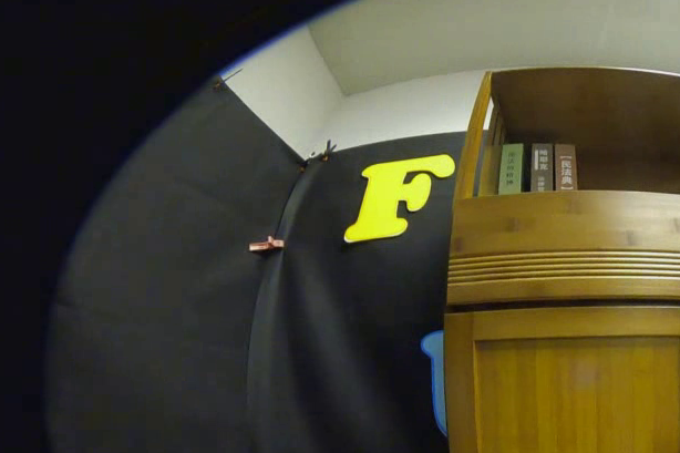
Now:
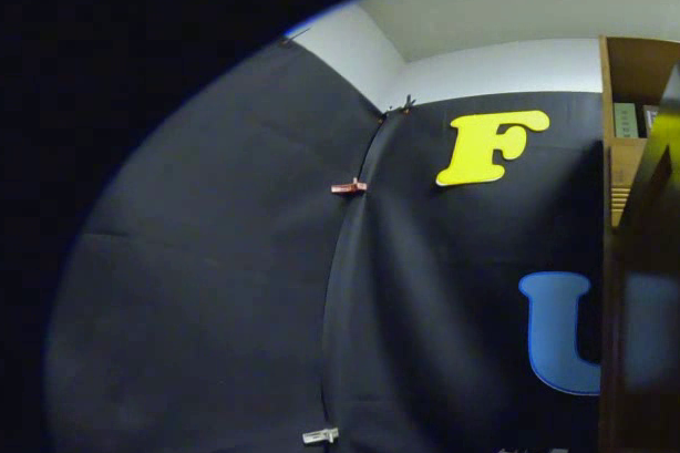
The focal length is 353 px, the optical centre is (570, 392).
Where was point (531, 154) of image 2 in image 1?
[433, 204]
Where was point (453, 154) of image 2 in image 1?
[361, 207]
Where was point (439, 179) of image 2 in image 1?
[346, 236]
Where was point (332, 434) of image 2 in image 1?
out of view
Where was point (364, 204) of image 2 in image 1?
[281, 261]
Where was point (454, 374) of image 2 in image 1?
[366, 432]
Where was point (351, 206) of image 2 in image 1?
[269, 264]
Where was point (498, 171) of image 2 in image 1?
[401, 224]
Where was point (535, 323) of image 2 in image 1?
[435, 381]
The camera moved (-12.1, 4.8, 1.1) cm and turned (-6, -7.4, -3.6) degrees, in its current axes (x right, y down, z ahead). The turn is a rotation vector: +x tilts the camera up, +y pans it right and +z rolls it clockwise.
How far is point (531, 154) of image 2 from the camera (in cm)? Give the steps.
In image 1: (433, 204)
Lens distortion: too large to triangulate
Depth by eye ≈ 71.3 cm
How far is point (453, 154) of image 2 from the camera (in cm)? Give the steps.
In image 1: (361, 207)
Lens distortion: too large to triangulate
Depth by eye ≈ 70.4 cm
